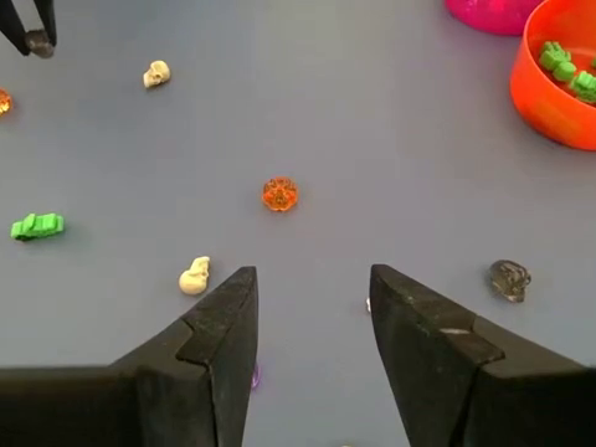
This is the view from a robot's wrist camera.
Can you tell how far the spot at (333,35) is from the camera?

33.7 centimeters.

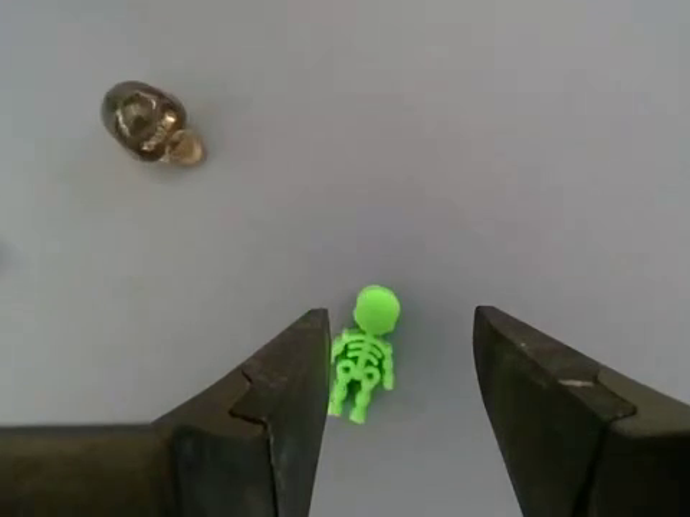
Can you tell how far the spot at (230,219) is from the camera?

12.8 centimeters.

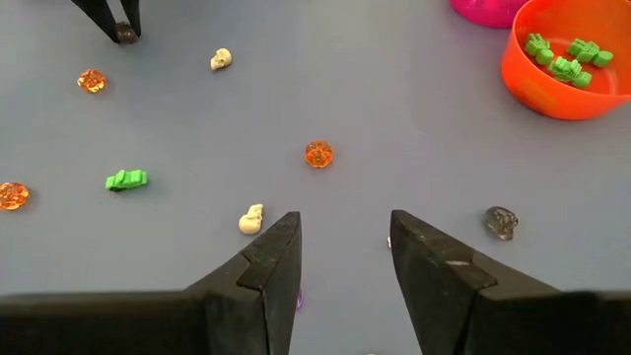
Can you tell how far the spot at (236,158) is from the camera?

27.6 centimeters.

